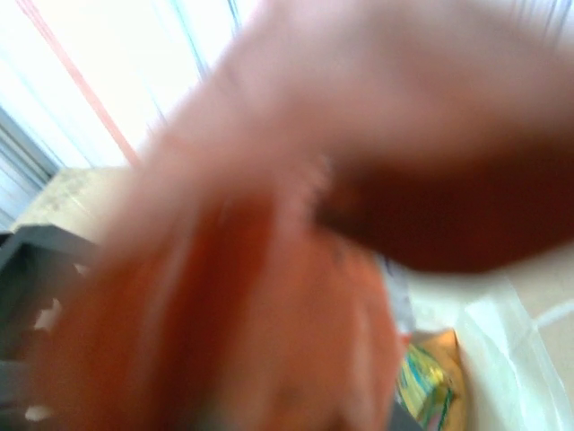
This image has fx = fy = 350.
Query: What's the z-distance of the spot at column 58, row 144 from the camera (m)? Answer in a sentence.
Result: Measured from the camera, the spot at column 58, row 144 is 0.834 m away.
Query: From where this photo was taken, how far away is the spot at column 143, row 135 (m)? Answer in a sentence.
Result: From where the picture was taken, the spot at column 143, row 135 is about 0.740 m away.
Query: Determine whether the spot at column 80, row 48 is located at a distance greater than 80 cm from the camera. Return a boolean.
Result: false
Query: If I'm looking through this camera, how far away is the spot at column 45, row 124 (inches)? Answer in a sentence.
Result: The estimated depth of the spot at column 45, row 124 from the camera is 31.1 in.
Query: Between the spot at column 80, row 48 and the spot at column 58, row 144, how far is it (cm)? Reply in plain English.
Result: Straight-line distance, the spot at column 58, row 144 to the spot at column 80, row 48: 31.3 cm.
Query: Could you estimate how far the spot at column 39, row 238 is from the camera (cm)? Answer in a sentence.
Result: Measured from the camera, the spot at column 39, row 238 is 19.0 cm away.
